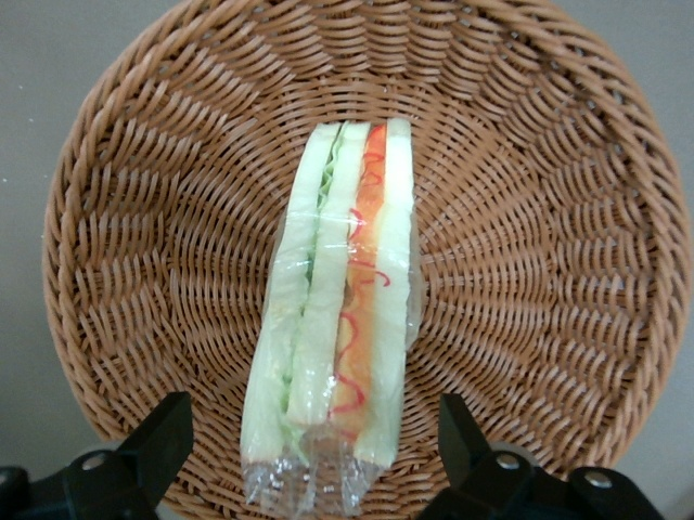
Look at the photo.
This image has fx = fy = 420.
Which one's further back, the point at (488, 282) or the point at (409, 314)? The point at (488, 282)
Give the 3D distance separating the point at (401, 69) and the point at (48, 98). Roughly 192 mm
In this picture, how far from the camera is the point at (48, 98)? Roughly 229 mm
is the point at (583, 141) closer than 130 mm to the camera
Return a boolean. False
So how far away from us is the point at (509, 220) in this picture? Roughly 220 mm
depth of the point at (214, 233) Roughly 229 mm
How far does the camera sit from the point at (401, 69)? Roughly 207 mm
